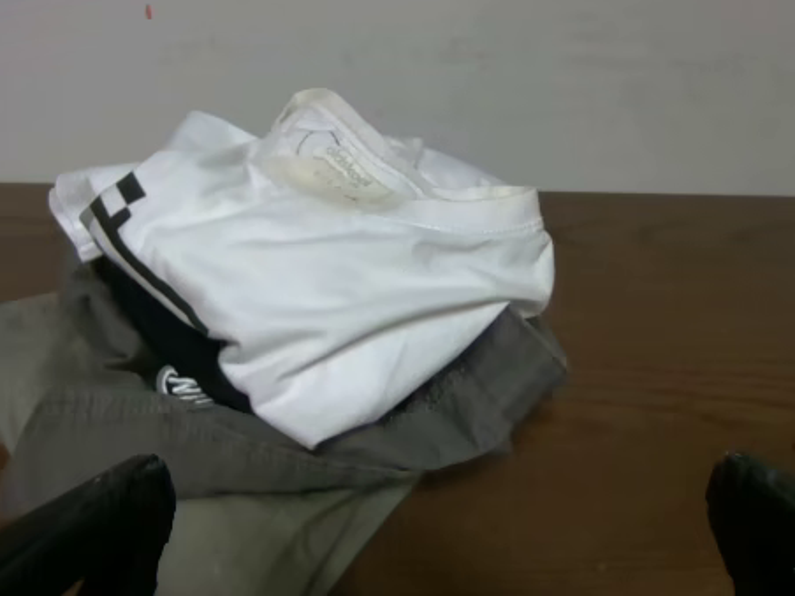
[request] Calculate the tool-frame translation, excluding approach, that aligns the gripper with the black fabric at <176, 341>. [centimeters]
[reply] Left by 11.9 cm and down by 6.4 cm
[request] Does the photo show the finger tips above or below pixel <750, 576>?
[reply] Above
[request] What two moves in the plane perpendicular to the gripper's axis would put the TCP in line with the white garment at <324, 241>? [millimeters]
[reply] Left by 55 mm and down by 28 mm
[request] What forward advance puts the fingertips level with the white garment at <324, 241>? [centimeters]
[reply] Approximately 17.4 cm
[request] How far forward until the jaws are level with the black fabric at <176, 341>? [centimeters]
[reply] Approximately 14.4 cm
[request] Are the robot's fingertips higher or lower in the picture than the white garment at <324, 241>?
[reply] Lower
